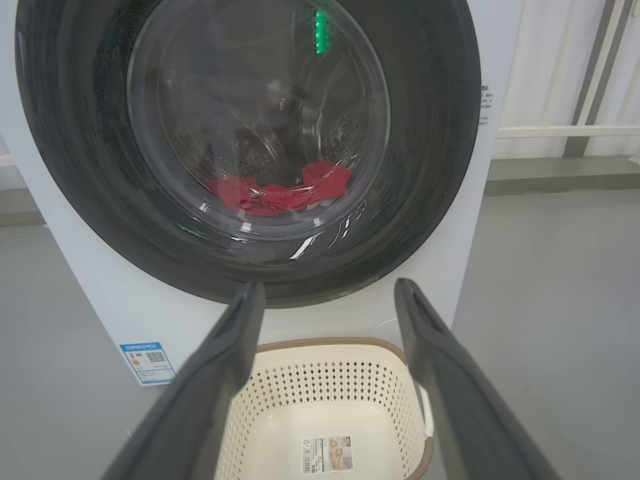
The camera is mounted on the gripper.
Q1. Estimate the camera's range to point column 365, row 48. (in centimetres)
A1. 39.4

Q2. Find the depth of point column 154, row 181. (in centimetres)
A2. 48.1

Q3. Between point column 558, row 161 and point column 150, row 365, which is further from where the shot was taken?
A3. point column 558, row 161

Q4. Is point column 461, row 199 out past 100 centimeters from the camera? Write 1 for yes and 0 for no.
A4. 0

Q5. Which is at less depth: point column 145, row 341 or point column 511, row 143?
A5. point column 145, row 341

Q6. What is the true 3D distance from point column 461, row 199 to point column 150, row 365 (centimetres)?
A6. 67.5

